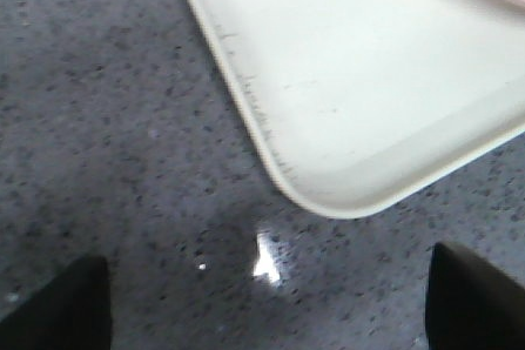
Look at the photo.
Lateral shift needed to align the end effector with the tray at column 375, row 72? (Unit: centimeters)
I'd say 4.4 cm right.
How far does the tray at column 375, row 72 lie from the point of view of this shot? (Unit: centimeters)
22.6 cm, roughly.
